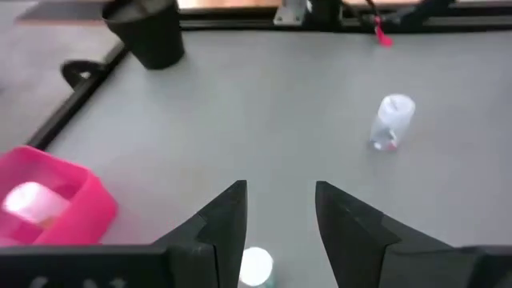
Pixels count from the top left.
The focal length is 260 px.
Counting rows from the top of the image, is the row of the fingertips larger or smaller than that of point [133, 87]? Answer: The row number is larger for the fingertips.
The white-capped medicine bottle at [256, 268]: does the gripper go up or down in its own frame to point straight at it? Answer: In the gripper's own frame, the vertical direction toward the white-capped medicine bottle at [256, 268] is down.
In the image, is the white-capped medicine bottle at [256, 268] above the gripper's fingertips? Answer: No.
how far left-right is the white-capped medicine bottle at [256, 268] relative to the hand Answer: Laterally, the white-capped medicine bottle at [256, 268] lies away from the gripper tips by 1.2 cm left.
